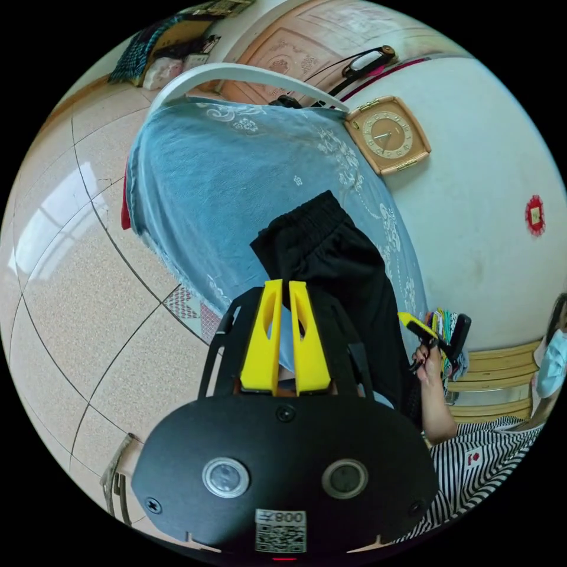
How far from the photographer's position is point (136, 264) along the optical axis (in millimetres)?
722

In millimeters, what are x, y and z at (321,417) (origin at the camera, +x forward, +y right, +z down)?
(47, 12, 44)

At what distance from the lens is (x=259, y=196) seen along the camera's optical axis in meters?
0.311

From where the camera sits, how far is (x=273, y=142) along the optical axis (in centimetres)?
35.6

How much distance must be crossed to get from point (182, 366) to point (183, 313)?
32.5cm

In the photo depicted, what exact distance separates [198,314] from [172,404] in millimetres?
616

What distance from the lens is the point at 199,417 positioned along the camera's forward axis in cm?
4.5

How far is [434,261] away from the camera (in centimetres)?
120.0

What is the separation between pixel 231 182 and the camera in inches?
10.89

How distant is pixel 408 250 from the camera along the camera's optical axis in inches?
42.59

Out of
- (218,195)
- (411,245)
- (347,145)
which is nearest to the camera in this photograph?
(218,195)

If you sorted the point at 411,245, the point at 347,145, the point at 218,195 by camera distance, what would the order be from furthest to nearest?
the point at 411,245, the point at 347,145, the point at 218,195

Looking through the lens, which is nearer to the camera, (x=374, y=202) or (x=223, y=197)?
(x=223, y=197)

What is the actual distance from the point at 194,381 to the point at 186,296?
0.538 metres

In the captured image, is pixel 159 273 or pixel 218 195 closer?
pixel 218 195

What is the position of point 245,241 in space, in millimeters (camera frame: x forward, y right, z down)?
(293, -74, -89)

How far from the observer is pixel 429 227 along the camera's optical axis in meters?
1.052

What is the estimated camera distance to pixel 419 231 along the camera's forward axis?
1134 mm

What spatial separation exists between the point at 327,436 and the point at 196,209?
13.12 inches

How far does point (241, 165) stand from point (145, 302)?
35.30 inches

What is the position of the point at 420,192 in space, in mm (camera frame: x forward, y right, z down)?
(928, 1068, -770)

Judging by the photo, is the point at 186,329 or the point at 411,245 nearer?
the point at 186,329

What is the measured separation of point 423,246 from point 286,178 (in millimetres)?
1514
